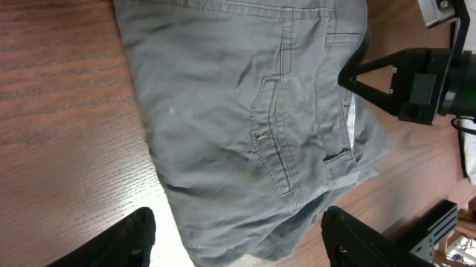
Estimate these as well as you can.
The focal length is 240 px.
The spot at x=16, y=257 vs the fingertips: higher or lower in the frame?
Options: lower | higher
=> lower
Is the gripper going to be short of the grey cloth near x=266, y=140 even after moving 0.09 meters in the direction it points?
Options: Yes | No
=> Yes
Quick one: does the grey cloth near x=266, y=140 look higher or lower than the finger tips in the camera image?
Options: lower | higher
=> higher
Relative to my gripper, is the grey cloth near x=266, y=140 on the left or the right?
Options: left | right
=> right
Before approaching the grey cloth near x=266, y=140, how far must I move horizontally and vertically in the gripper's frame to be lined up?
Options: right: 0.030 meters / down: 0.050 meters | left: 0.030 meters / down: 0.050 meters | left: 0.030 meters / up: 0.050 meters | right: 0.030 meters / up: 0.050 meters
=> right: 0.030 meters / down: 0.050 meters
